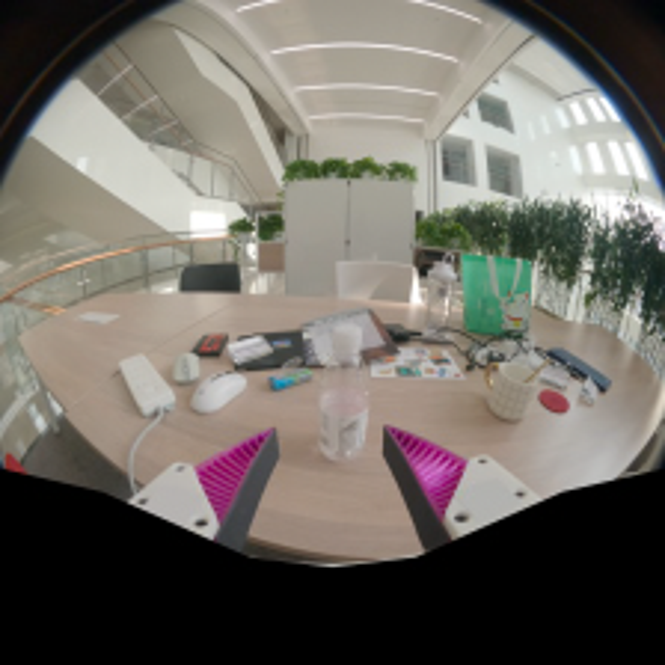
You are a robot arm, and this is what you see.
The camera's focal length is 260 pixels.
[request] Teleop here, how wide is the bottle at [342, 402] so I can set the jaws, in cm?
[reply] ~5.0 centimetres
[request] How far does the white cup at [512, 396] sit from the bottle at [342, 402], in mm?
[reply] ~287 millimetres
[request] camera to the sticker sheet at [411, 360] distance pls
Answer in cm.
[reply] ~57.7 centimetres
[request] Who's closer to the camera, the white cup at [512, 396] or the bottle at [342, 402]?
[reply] The bottle
